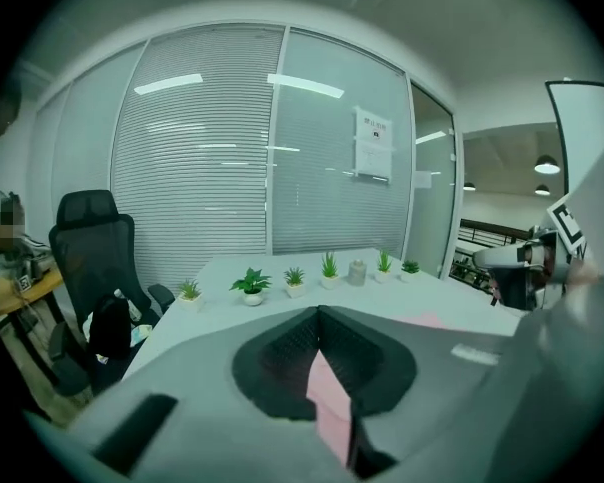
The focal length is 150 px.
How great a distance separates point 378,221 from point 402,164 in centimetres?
51.0

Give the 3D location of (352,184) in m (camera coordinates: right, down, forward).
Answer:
(0.326, -0.372, 0.907)

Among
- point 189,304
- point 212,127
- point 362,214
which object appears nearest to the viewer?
point 189,304

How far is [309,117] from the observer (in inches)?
29.05

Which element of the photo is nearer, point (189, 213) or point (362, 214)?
point (189, 213)

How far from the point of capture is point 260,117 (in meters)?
0.681

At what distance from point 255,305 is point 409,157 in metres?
1.424

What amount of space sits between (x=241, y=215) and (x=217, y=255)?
0.881 ft

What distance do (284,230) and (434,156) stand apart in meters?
1.819

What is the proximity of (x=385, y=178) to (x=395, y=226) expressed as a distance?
0.392 m

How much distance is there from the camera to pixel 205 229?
77.8 centimetres

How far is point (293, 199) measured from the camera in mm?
853

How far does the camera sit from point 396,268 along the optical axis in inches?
25.79

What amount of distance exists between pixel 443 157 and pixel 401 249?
1.293 metres

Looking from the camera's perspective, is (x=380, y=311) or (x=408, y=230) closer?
(x=380, y=311)

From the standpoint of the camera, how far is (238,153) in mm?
716

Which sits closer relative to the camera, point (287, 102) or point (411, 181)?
point (287, 102)

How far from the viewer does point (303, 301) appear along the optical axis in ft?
1.466

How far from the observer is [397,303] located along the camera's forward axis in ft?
1.336

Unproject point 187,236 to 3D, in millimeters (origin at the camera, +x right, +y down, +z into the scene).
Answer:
(-657, -22, 762)

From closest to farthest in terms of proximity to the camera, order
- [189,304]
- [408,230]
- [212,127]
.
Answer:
[189,304], [212,127], [408,230]

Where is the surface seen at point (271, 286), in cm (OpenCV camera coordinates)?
(-10.9, 16.0, 52.5)

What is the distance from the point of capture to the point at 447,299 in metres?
0.378
